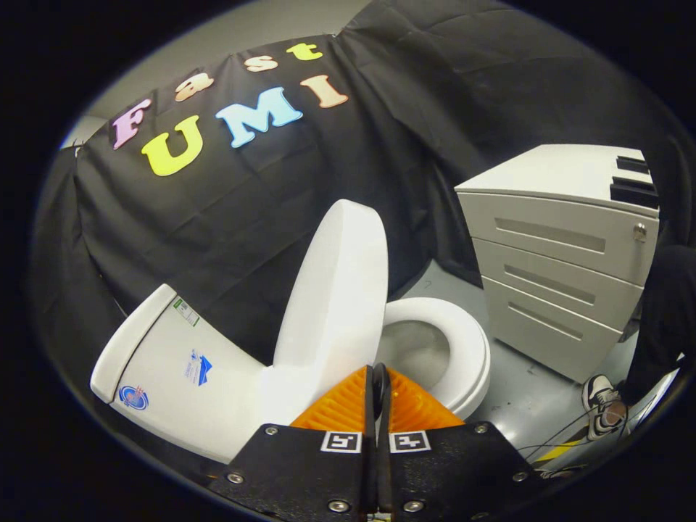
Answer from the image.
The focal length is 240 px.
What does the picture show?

A gripper with orange fingers is in front of a white toilet with its lid raised, with a drawer cabinet to the right and colourful letters on a black cloth backdrop.

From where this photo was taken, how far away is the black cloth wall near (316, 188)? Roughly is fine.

~1.05 m

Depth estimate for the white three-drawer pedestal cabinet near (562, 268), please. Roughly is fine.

~0.29 m

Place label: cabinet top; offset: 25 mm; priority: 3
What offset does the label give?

25 mm

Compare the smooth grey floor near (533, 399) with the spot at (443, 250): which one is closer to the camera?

The smooth grey floor near (533, 399)

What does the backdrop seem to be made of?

It seems to be made of black fabric.

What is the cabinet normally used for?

It is normally used for storing things such as papers and office supplies.

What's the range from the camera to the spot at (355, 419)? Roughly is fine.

~0.08 m

